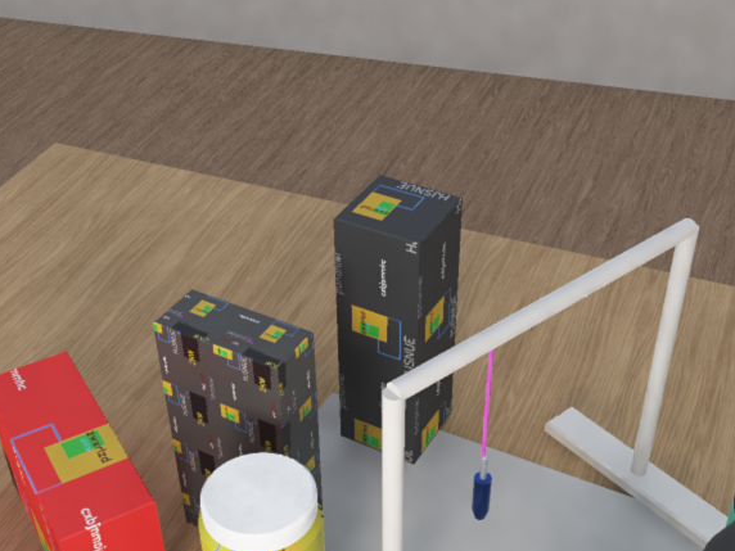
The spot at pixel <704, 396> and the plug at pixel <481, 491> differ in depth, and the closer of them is the plug at pixel <481, 491>.
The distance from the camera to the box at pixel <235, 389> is 66.7 cm.
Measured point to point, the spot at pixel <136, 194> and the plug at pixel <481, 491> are 62.0 cm apart.
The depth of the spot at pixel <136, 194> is 114.6 cm.
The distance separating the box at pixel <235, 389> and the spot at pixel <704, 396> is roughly 42.0 cm.
